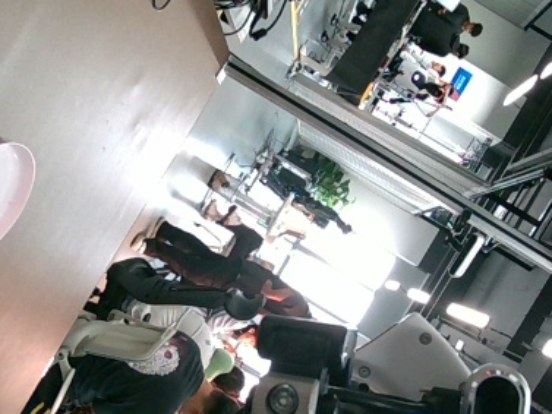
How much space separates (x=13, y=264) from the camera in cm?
96.3

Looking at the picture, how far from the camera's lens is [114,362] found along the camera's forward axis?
2344 millimetres

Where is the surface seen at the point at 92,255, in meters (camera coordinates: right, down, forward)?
(-0.418, 0.113, 1.311)

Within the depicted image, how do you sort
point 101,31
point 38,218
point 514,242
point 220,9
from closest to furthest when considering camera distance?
1. point 101,31
2. point 38,218
3. point 220,9
4. point 514,242

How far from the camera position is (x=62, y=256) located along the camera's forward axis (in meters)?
1.147

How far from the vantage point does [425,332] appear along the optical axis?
29.5 cm

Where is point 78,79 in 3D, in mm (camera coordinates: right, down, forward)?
(-285, -182, 853)

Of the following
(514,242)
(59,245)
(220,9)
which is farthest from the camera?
(514,242)

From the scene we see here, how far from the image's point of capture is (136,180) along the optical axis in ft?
4.344

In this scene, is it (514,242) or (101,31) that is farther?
(514,242)

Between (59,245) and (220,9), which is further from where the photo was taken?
(220,9)

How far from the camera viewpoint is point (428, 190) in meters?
1.403

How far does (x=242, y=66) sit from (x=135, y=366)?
4.597 ft

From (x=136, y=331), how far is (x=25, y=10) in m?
1.802

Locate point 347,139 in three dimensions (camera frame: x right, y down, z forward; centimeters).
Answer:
(18.1, -16.6, 144.1)

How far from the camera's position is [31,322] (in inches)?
46.05

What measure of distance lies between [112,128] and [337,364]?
909 millimetres

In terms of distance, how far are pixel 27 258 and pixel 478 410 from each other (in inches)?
36.42

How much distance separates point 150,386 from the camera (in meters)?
2.348

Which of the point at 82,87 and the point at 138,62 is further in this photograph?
the point at 138,62

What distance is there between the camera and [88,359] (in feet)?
7.580

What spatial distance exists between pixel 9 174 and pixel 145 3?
34.4cm

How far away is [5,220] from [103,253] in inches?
21.91
